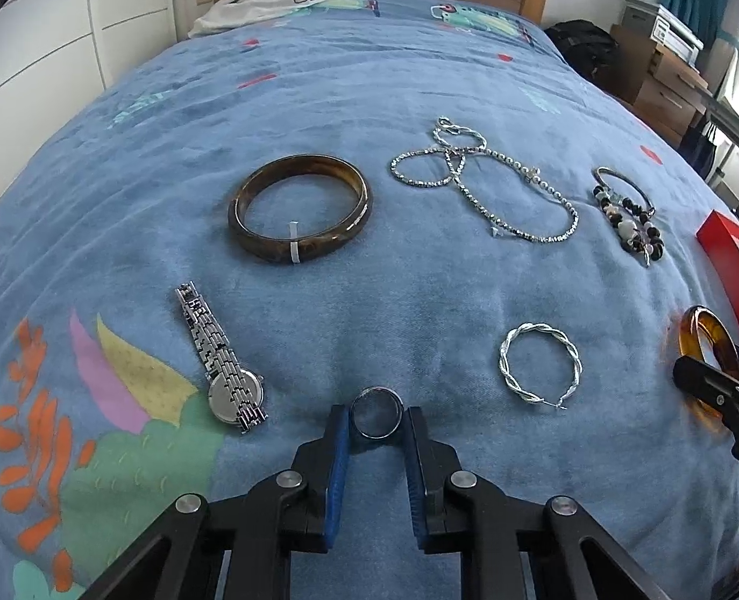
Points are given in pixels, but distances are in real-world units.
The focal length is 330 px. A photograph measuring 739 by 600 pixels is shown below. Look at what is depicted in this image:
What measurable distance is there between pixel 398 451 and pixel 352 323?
5.3cm

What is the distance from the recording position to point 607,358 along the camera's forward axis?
0.12 m

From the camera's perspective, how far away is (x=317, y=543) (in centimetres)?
5.8

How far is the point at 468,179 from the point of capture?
0.620 feet

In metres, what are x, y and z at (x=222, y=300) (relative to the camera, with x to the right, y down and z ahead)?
(-0.064, -0.001, 0.135)

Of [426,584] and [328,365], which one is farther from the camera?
[328,365]

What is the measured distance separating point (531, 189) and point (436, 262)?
10.2cm

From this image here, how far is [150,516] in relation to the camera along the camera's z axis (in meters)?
0.08

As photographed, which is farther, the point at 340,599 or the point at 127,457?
the point at 127,457

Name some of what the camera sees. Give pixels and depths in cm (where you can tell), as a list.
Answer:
- silver ring (377, 436)
- dark brown bangle (298, 207)
- twisted silver hoop (503, 360)
- steel watch (222, 363): 11.9 cm
- blue bedspread (369, 99): 25.9 cm

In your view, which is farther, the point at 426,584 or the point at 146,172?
the point at 146,172

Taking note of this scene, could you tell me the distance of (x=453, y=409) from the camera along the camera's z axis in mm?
114

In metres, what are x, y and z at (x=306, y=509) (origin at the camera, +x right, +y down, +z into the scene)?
(-0.015, 0.048, 0.065)

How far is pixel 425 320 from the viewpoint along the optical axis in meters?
0.13

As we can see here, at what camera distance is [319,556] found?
0.271 feet

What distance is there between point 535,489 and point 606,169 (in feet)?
0.98

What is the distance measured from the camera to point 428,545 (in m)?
0.06

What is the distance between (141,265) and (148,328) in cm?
4.1
